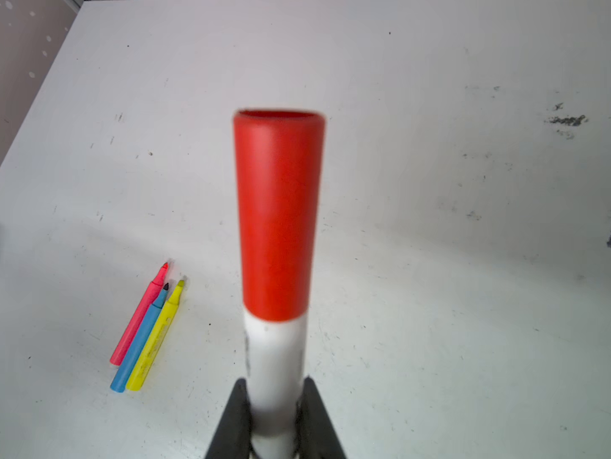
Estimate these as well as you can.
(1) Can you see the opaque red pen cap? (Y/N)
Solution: Y
